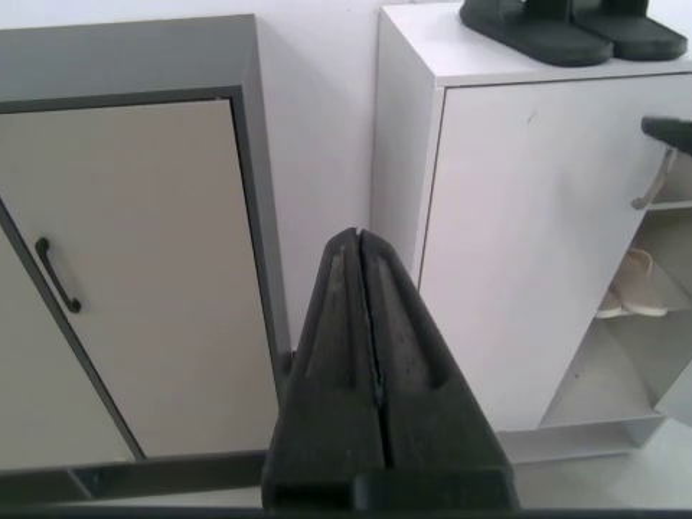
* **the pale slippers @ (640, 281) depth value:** 63 centimeters.
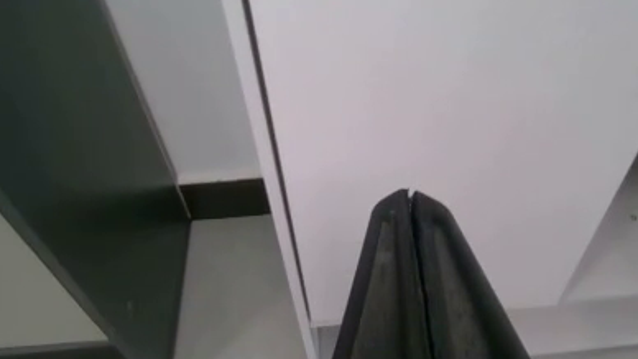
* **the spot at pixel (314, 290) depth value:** 37 centimeters.
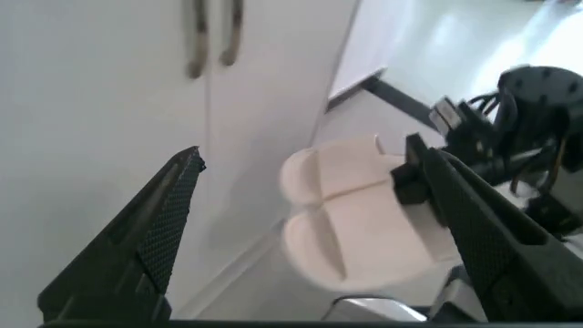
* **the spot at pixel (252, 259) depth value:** 68 centimeters.
